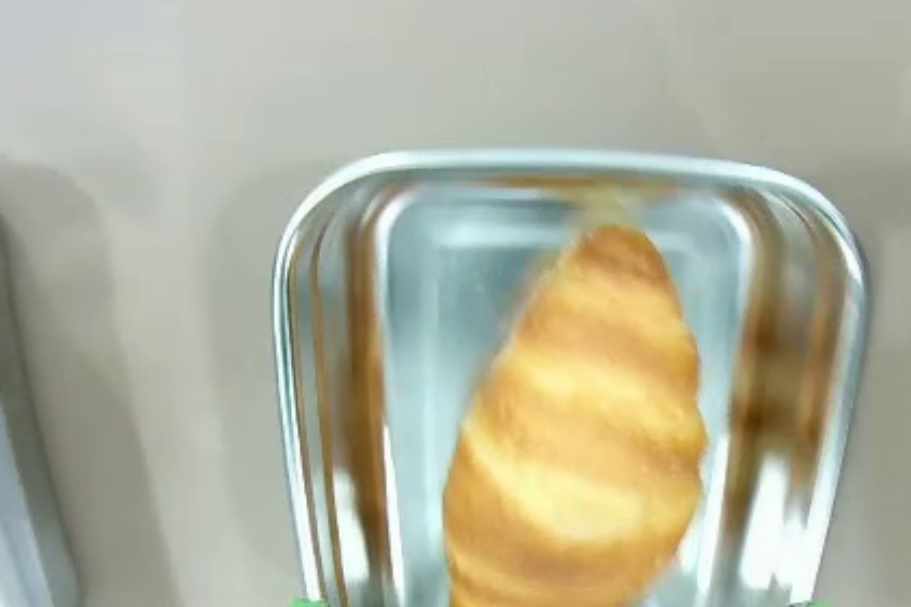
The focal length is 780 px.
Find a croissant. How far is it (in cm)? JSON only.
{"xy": [575, 459], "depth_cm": 18.2}
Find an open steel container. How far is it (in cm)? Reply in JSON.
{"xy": [333, 515], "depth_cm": 19.2}
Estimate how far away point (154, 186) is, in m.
0.199
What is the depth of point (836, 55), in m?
0.190
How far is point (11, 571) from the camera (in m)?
0.189
